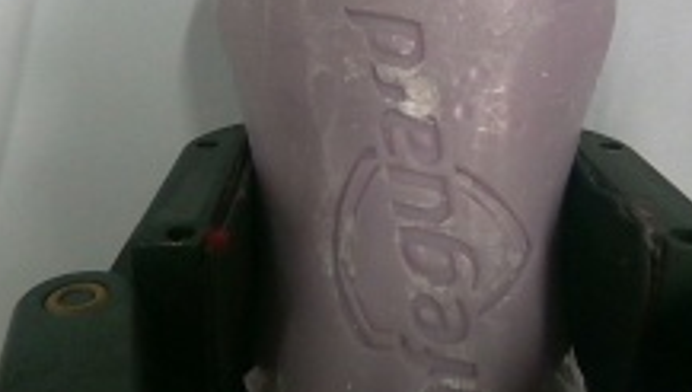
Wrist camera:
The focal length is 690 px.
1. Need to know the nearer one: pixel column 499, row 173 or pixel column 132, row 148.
Pixel column 499, row 173
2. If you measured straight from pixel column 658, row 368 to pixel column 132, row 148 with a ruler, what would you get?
About 80 mm
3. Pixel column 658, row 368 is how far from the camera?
About 72 mm
